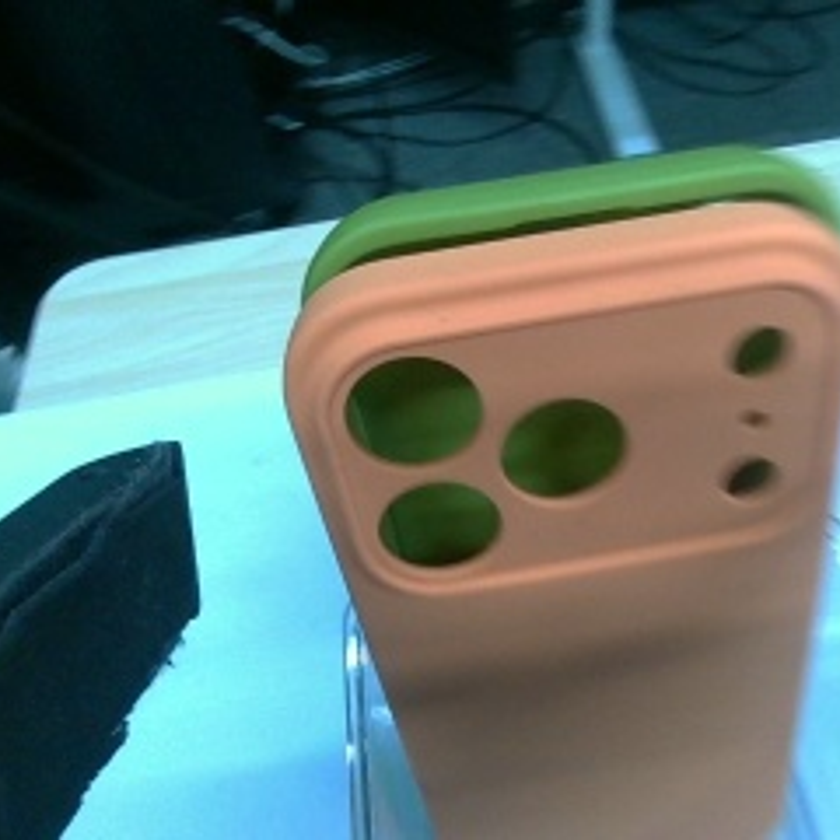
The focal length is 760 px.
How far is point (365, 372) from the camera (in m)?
0.092
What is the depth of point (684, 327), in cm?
9.1
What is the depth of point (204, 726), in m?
0.210
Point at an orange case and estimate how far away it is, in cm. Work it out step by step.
Location: (582, 586)
Edges: (325, 527), (822, 518)
Size in the image = √((822 - 325)² + (527 - 518)²) = 497 px
Actual size ≈ 7.1 cm
Distance from the camera = focal length × actual size / size in the image = 760 × 7.1 / 497 = 10.9 cm
